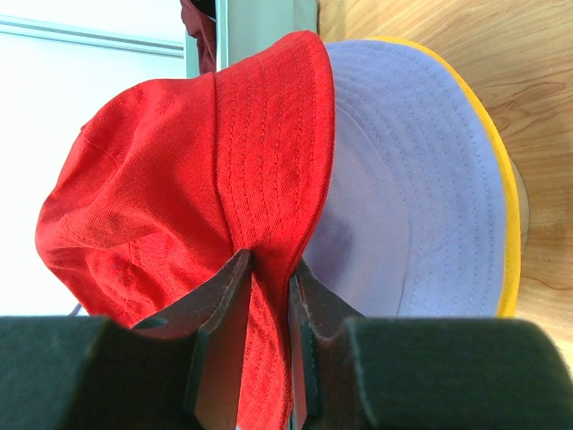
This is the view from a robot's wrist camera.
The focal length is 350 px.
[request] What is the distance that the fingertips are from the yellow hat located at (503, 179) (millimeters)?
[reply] 121 mm
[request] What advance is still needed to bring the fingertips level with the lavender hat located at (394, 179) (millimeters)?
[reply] 50 mm
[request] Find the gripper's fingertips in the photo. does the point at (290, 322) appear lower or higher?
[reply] lower
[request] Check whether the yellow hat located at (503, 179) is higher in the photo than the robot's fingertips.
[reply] yes
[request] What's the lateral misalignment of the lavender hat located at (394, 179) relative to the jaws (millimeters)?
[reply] 65 mm right
